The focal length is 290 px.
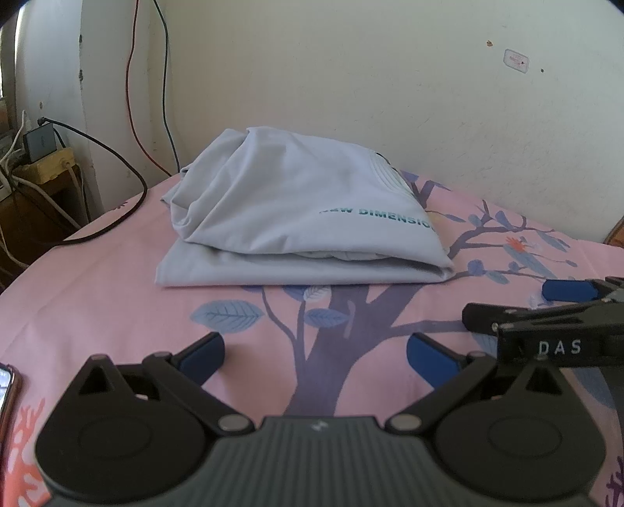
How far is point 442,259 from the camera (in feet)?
0.639

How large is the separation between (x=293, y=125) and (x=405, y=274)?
11.27 inches

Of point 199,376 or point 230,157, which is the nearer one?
point 199,376

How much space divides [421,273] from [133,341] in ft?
0.638

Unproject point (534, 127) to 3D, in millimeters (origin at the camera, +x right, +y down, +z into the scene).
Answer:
(276, -174, 263)

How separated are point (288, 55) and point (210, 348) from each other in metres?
0.371

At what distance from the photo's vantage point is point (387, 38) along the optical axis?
267 mm

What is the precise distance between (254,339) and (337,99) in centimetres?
32.0

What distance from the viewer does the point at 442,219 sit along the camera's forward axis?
0.920ft

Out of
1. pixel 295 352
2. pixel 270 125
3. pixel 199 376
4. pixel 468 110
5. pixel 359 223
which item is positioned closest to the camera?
pixel 199 376

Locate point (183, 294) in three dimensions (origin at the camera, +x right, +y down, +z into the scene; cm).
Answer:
(-8.8, 2.0, 17.7)

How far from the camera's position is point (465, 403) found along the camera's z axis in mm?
68

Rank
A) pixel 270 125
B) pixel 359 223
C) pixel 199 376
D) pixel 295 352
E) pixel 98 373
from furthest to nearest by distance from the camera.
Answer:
pixel 270 125 → pixel 359 223 → pixel 295 352 → pixel 199 376 → pixel 98 373

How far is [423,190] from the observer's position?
1.076 feet

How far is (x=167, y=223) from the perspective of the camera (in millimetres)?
241

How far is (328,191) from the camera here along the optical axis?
227mm

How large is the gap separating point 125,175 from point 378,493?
0.553 meters

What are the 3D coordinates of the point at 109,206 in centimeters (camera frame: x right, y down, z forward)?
(-35.8, -10.0, 40.4)

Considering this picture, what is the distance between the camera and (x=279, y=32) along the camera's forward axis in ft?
0.973

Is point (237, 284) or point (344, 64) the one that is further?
point (344, 64)

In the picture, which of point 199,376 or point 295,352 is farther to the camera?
point 295,352

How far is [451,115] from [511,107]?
85mm

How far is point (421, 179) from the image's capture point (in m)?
0.352
